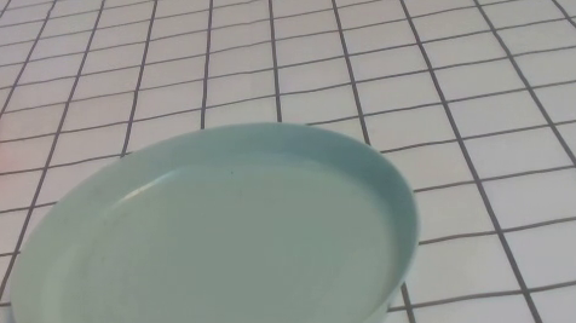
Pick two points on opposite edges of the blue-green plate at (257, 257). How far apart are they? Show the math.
True size ≈ 19.6 cm
Opposite edges: (14, 312), (418, 222)
Size in the image = √((418 - 14)² + (312 - 222)²) = 414 px
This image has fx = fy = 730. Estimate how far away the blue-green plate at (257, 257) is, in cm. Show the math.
Depth = focal length × true size / size in the image = 730 × 19.6 / 414 = 34.6 cm
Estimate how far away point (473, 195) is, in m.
0.389
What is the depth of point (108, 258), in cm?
38.7
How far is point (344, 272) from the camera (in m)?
0.351
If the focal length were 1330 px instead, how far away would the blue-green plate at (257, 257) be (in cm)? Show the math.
Depth = focal length × true size / size in the image = 1330 × 19.6 / 414 = 63.0 cm
